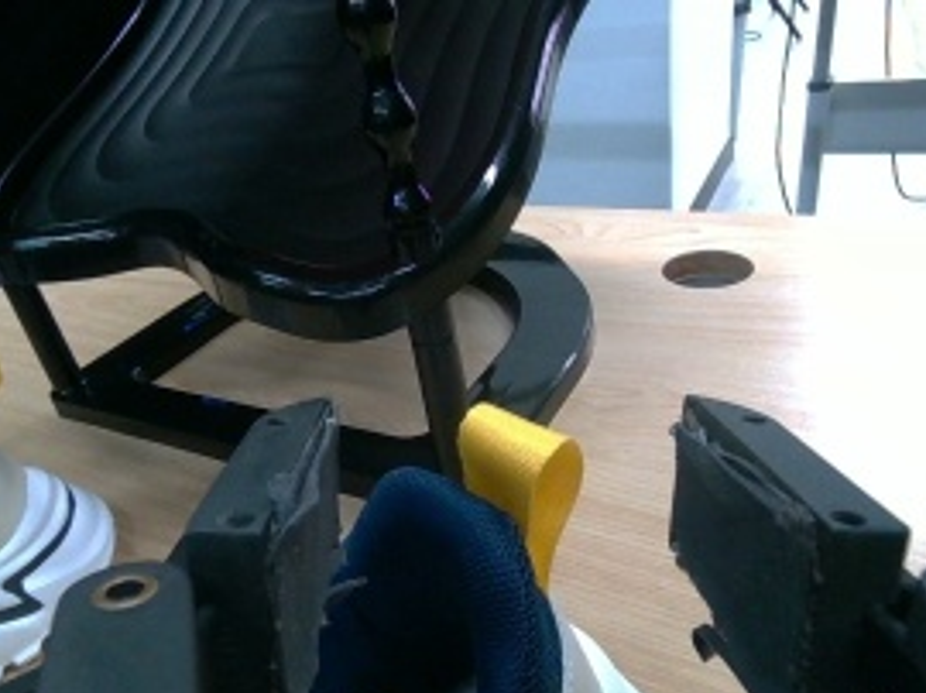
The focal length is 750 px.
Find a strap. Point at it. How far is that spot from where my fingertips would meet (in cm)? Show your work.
Where the fingertips would meet: pixel (502, 454), depth ≈ 11.2 cm
Strap: pixel (519, 457), depth ≈ 13.6 cm
Forward = object depth - fingertip depth = 13.6 - 11.2 = 2.4 cm
Right of the fingertips ≈ 0.5 cm
Down from the fingertips ≈ 0.2 cm
Total distance = sqrt(forward^2 + right^2 + down^2) = sqrt(2.4^2 + 0.5^2 + 0.2^2) = 2.5 cm
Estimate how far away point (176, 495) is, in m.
0.333
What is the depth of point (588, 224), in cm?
50.4
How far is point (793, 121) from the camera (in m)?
1.635
